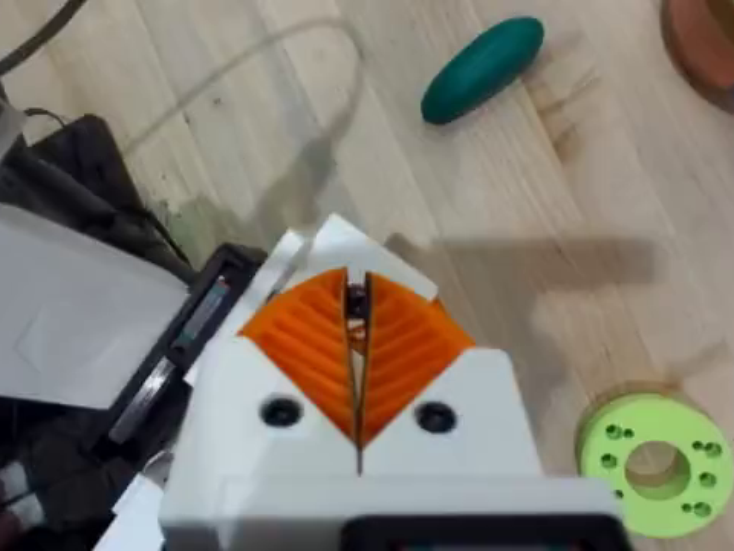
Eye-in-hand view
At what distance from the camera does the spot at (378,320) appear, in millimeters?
154 millimeters
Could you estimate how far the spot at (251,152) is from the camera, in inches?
16.1 inches
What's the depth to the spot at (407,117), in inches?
15.4 inches
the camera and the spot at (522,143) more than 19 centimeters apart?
yes
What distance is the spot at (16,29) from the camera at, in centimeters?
43.7 centimeters
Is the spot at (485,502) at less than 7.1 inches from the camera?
yes
